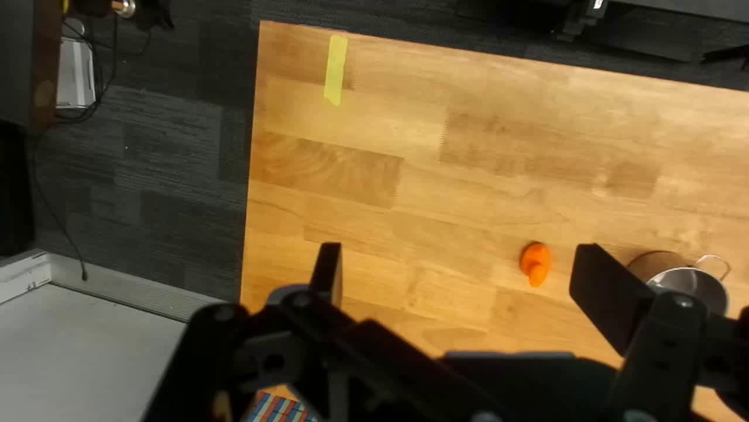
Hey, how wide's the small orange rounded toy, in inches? approx. 1.5 inches
